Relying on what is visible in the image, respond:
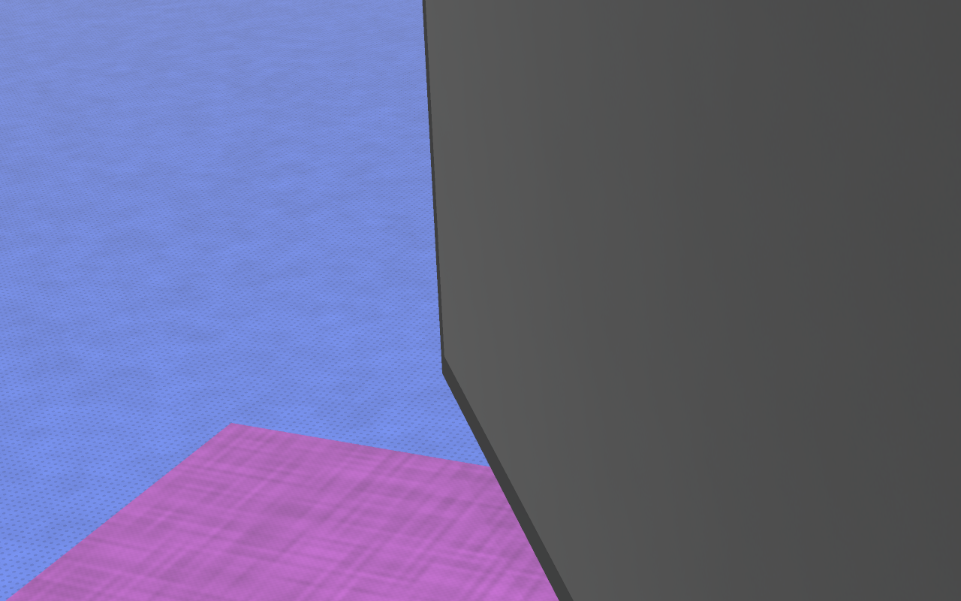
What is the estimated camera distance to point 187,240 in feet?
10.10

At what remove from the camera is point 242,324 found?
2.72m

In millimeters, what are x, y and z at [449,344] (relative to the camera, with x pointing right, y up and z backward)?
(-11, -16, -662)

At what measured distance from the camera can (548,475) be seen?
52.5 cm

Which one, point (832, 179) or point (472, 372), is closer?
point (832, 179)

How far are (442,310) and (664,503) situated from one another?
0.27 meters

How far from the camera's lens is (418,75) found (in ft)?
13.20

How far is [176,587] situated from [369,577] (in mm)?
74

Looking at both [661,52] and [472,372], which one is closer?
[661,52]

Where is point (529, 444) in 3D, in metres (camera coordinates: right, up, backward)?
(0.015, -0.043, -0.545)

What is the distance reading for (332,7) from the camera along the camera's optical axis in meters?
4.70

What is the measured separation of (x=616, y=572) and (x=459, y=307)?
0.624ft

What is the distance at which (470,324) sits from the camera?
616mm

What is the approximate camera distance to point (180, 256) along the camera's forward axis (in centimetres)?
300.7

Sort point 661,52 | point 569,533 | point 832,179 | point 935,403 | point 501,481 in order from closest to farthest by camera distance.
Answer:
point 935,403 → point 832,179 → point 661,52 → point 569,533 → point 501,481

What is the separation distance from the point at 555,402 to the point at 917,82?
0.847ft

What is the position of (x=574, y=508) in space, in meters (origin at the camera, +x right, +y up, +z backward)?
(0.026, -0.057, -0.497)

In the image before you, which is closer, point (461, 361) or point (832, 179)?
point (832, 179)

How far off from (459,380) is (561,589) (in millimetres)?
139

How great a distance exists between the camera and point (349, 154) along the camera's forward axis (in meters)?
3.50

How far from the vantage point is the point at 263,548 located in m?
0.72

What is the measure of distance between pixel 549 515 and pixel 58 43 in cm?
411.9

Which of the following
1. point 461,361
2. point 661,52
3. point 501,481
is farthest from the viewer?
point 461,361
